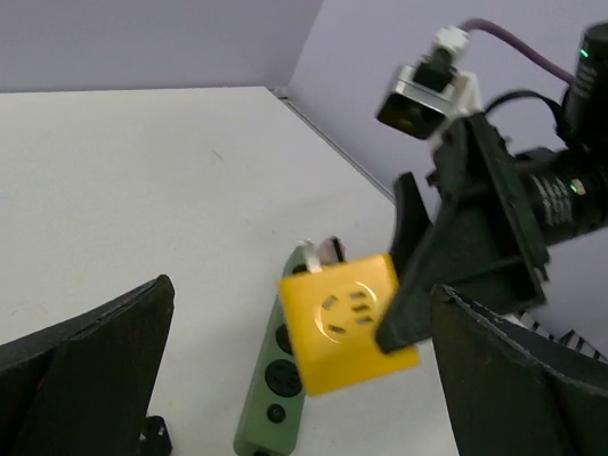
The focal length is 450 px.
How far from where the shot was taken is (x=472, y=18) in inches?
25.78

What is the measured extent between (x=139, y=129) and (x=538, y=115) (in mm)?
576

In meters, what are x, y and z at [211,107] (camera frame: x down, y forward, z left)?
(-0.196, 0.736, 0.150)

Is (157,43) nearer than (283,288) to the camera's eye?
No

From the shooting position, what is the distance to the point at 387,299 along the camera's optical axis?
218 mm

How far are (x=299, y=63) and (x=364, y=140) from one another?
21.4 centimetres

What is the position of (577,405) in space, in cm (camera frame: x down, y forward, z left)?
(2.6, 6.2, -4.0)

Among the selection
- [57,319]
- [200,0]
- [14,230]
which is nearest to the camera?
[57,319]

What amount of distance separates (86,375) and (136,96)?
650 mm

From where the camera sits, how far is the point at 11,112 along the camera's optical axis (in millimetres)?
539

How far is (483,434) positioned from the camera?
9.8cm

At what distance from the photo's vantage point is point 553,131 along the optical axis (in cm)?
64.8

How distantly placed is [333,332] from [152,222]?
1.147 ft

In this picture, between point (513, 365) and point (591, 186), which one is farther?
point (591, 186)

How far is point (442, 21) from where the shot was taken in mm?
711

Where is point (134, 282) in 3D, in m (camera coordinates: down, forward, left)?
(0.053, 0.441, 0.167)

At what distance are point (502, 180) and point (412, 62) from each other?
61.6 cm

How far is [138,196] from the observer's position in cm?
52.7

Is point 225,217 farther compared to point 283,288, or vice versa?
point 225,217

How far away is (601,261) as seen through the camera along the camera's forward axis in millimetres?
651

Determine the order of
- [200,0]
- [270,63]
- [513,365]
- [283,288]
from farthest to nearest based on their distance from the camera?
[270,63] → [200,0] → [283,288] → [513,365]

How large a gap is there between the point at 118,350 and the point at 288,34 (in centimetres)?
81.5

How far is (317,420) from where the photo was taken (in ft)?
1.35
